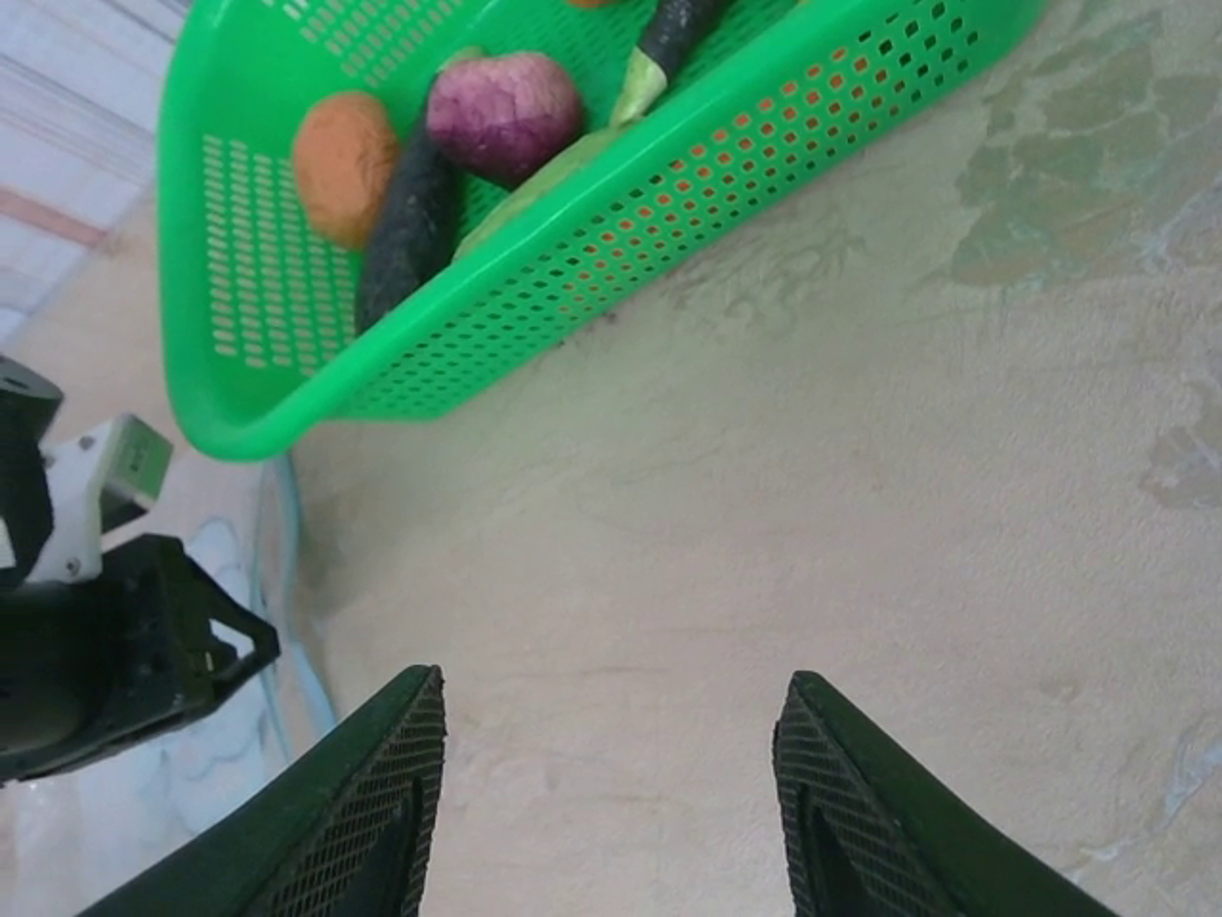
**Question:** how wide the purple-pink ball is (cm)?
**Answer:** 5.6 centimetres

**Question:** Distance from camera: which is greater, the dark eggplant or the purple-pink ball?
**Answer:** the dark eggplant

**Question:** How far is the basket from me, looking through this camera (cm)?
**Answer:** 25.7 centimetres

